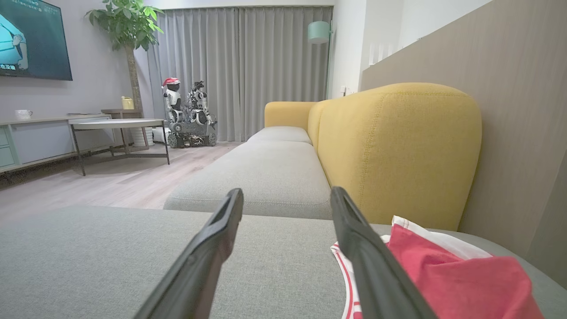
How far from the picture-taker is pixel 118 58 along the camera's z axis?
2889 mm

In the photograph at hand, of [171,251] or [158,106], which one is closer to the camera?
[171,251]

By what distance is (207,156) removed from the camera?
8.921ft

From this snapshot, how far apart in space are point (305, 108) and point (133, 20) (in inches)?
97.42

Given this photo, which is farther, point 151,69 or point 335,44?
point 151,69

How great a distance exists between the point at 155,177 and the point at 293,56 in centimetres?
278.3

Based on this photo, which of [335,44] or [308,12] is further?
[308,12]

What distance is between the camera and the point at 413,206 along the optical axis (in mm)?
565

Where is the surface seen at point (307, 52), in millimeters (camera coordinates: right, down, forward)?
(372, -1983, 3431)

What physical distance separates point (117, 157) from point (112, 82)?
136.7 cm

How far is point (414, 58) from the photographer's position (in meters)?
0.91

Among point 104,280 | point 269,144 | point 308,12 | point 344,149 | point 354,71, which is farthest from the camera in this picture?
point 308,12

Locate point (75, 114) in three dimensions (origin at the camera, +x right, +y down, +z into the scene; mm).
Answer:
(-2251, -677, 2279)

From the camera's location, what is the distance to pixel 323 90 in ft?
11.73

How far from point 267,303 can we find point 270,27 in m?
3.98

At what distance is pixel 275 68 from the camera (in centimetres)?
353.4

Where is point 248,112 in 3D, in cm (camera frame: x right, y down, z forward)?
(-61.0, -112.3, 376.6)

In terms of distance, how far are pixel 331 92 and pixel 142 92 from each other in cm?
288.0

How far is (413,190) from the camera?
0.55m

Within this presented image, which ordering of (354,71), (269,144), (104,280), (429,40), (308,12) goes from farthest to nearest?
(308,12) → (354,71) → (269,144) → (429,40) → (104,280)

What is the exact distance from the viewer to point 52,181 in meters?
1.76

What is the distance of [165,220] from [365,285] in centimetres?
48.3

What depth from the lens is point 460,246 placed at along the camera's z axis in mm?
257
